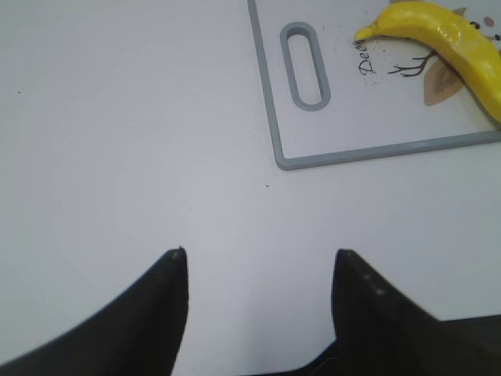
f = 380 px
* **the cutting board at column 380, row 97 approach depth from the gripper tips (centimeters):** 30
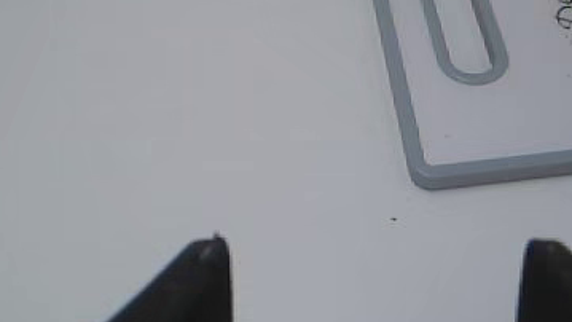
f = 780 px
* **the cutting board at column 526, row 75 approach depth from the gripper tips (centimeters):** 31
